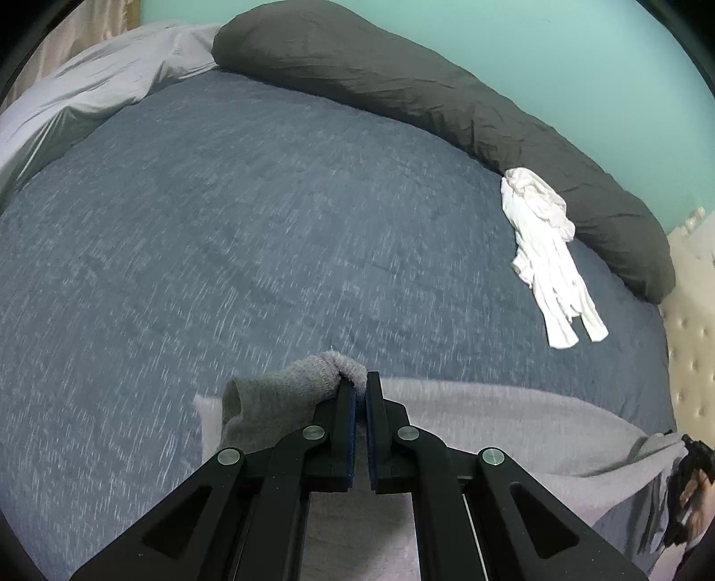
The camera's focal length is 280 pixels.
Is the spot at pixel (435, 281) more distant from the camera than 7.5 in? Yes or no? yes
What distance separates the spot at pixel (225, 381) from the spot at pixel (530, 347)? approximately 39.7 cm
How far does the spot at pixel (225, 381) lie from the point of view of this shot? approximately 21.1 cm
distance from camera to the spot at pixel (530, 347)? approximately 34.9 cm
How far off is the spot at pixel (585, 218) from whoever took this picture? approximately 56.1 cm
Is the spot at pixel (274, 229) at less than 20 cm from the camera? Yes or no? no
